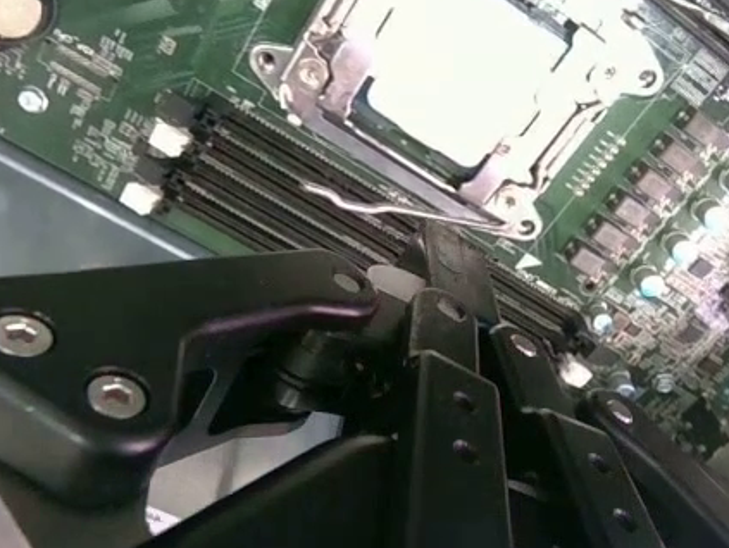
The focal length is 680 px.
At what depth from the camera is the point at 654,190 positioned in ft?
0.678

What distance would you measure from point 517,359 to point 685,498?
0.034 m

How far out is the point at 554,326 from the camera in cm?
23.4

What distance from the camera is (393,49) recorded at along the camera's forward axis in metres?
0.190

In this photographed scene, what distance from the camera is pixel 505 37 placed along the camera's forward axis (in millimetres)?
186

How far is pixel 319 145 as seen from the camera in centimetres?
21.0

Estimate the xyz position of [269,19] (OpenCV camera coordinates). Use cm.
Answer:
(-2.6, -7.1, 19.4)

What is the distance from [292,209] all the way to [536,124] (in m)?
0.080

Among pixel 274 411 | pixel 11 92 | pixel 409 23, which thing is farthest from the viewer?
pixel 11 92

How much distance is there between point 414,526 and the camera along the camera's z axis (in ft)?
0.220

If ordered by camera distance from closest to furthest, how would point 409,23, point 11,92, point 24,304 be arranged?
point 24,304
point 409,23
point 11,92

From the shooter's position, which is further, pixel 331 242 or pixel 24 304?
pixel 331 242

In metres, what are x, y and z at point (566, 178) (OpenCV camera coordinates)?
(0.064, -0.030, 0.213)

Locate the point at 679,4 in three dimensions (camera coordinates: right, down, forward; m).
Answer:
(0.088, -0.075, 0.187)

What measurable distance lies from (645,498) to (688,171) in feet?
0.458

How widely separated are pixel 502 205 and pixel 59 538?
0.170 meters

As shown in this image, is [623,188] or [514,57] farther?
[623,188]

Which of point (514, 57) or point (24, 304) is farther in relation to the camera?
point (514, 57)

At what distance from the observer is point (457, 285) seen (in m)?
0.138

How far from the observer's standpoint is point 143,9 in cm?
19.4

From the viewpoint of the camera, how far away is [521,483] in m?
0.095

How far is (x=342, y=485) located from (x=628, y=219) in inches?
6.45

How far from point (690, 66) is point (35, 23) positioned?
0.185 metres
